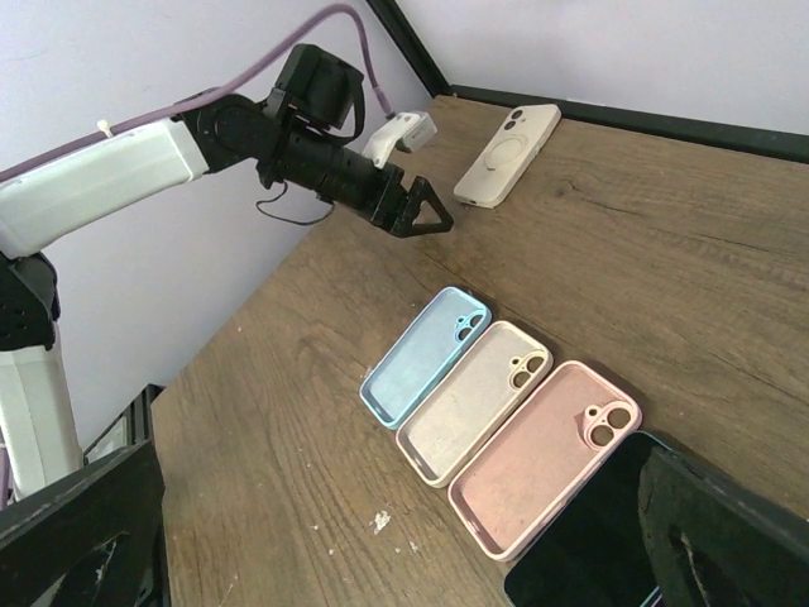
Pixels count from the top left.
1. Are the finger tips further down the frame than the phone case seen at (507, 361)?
Yes.
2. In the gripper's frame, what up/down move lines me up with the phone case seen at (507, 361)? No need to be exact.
You'd move 16 centimetres down.
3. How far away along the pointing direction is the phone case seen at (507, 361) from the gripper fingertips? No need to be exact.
31 centimetres forward.
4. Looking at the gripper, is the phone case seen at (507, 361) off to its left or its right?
Right for the phone case seen at (507, 361).
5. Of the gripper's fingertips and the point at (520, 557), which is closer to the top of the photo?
The gripper's fingertips are closer to the top edge than the point at (520, 557).
